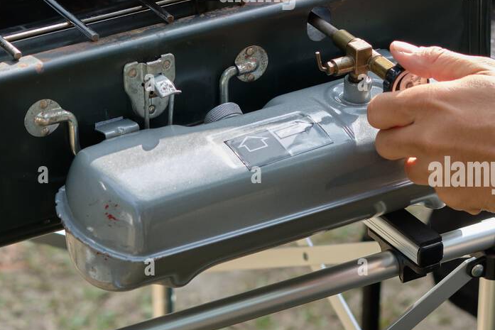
Is the stove latch's width bigger than 6.3 cm?
=> Nope.
